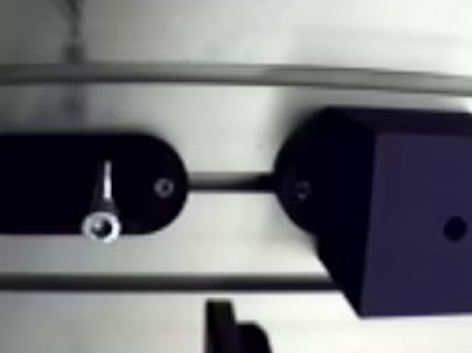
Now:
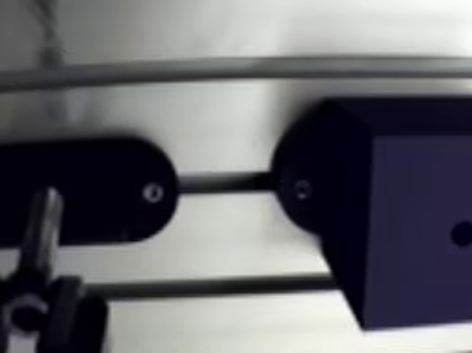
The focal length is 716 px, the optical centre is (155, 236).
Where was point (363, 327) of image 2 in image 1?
[360, 317]
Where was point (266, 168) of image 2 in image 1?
[270, 169]
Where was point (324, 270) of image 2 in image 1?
[319, 270]
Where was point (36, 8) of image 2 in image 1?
[65, 6]
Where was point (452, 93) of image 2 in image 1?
[443, 109]
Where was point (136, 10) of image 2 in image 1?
[158, 15]
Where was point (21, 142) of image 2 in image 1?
[40, 132]
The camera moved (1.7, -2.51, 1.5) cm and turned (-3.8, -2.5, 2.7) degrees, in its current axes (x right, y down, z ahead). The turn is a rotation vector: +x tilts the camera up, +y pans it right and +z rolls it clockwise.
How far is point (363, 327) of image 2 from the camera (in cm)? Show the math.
Match in image 1: (360, 317)
Lens distortion: too large to triangulate
Depth ≈ 25.5 cm
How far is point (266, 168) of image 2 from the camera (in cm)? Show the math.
Match in image 1: (270, 169)
Lens distortion: small
Corrected for the turn = (270, 169) rotated by (3.8, 2.5, -2.7) degrees = (299, 114)
Disparity in y = 114 - 168 = -54 px
Pixels from centre = 114 - 236 = -122 px
Depth = (focal length * move down - pixels from centre * move ahead) / disparity = (716 * (-2.51) - (-122) * 1.5) / (-54) = (-1797.16 - (-183)) / (-54) = -1614.16 / (-54) = 29.9 cm
